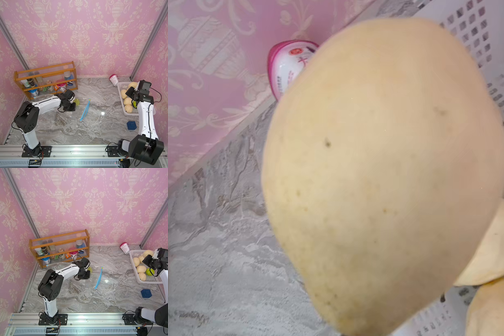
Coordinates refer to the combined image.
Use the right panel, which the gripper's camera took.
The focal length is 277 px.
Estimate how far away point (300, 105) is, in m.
0.079
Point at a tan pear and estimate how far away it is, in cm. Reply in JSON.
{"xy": [382, 174], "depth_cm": 7.4}
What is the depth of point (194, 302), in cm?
45.5
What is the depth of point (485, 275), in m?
0.233
